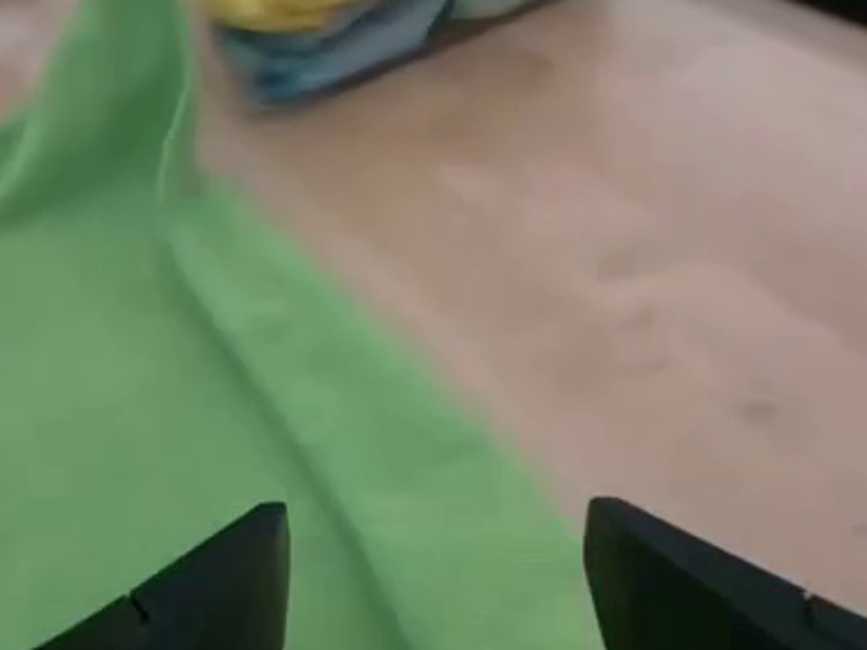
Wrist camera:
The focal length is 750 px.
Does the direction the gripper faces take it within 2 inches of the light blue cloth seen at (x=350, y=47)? no
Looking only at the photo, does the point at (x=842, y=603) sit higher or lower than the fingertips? lower
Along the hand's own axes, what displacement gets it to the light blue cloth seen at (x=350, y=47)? left: 0.7 inches, up: 3.5 inches, forward: 11.7 inches
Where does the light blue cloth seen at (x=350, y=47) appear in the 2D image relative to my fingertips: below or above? above
